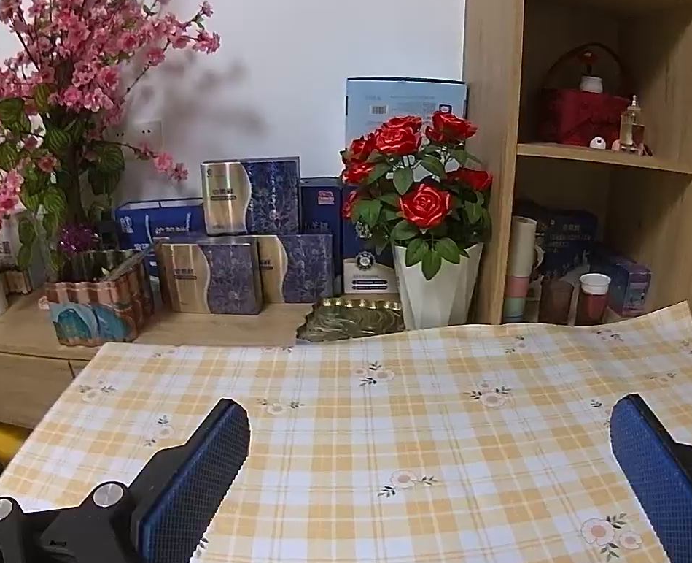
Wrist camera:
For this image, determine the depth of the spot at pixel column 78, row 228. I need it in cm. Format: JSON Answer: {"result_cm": 101.9}
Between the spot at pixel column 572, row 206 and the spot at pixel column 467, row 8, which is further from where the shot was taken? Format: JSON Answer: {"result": "spot at pixel column 572, row 206"}
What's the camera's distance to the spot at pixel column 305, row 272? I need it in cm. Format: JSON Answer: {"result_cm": 101.2}
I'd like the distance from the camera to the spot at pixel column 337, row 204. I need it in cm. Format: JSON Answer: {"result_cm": 100.7}
